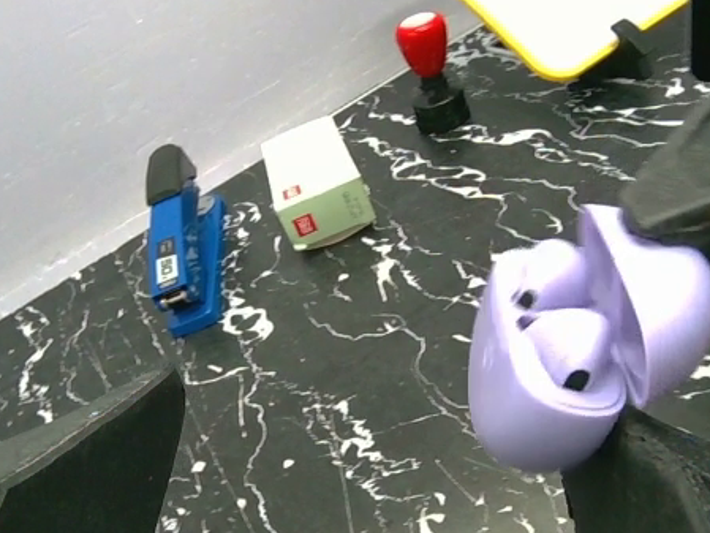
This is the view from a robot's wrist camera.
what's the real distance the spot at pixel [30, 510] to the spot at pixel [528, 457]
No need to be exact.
About 8 cm.
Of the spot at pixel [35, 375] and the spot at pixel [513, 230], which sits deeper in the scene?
The spot at pixel [35, 375].
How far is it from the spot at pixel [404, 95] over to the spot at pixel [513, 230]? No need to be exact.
About 22 cm.
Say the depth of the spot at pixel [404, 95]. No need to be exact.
About 53 cm.
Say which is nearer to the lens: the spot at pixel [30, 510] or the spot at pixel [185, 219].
The spot at pixel [30, 510].
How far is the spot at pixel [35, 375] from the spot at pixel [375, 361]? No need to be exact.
About 24 cm.
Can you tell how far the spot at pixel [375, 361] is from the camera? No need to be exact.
About 31 cm.
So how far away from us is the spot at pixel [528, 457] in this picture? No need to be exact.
About 10 cm.
